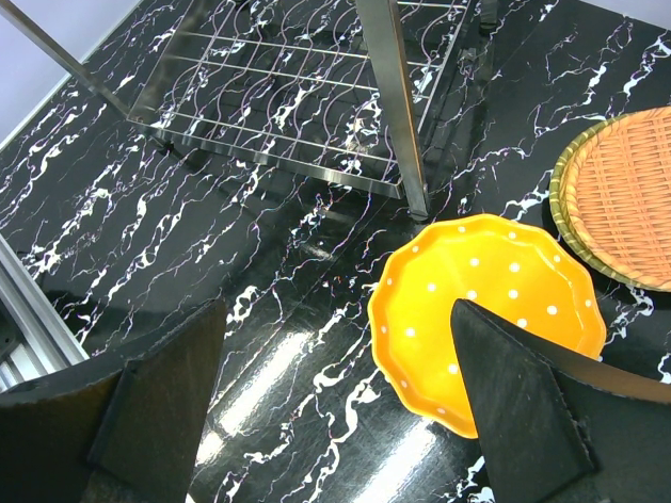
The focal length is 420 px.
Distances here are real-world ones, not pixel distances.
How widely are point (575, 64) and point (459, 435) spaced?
1.361 feet

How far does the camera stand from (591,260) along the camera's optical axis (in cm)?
36.3

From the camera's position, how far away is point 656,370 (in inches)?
13.66

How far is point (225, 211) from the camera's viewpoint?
0.527m

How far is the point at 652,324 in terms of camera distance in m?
0.358

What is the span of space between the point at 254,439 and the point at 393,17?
394mm

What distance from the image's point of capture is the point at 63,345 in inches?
20.93

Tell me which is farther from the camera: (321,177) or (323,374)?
(321,177)

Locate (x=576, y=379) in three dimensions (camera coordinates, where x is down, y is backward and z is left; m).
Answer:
(0.023, -0.074, -0.044)

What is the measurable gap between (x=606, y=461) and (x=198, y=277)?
49.0 cm

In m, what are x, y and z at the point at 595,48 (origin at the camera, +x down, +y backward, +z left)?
(-0.226, -0.457, -0.290)

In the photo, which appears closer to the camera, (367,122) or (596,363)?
(596,363)

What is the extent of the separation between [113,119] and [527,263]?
61.7 cm

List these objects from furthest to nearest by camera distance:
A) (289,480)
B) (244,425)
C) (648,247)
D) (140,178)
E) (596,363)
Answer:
(140,178), (244,425), (289,480), (648,247), (596,363)

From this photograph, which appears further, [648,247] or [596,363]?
[648,247]

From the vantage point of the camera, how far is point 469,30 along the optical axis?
512 mm

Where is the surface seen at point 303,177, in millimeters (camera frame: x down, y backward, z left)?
(-90, -511, 39)

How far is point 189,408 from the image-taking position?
115 mm

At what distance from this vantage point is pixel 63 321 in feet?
1.786

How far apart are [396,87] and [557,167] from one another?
224 millimetres

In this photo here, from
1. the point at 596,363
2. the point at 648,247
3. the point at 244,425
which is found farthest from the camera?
the point at 244,425

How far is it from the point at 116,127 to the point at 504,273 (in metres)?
0.586

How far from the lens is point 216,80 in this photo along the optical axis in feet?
1.986
